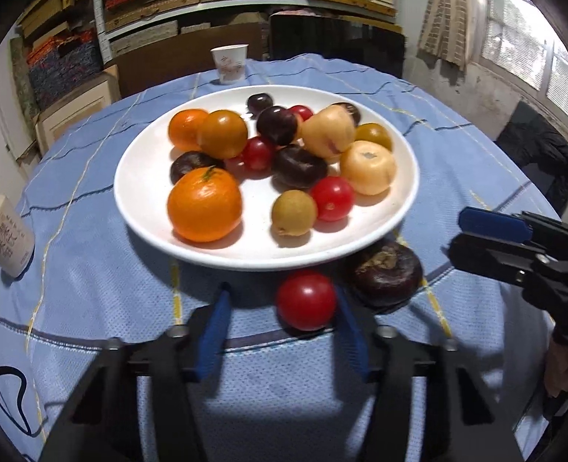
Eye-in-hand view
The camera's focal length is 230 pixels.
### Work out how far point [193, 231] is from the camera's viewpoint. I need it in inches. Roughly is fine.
5

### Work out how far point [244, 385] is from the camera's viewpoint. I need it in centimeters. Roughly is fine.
9

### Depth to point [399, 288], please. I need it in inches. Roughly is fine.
4

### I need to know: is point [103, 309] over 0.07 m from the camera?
Yes

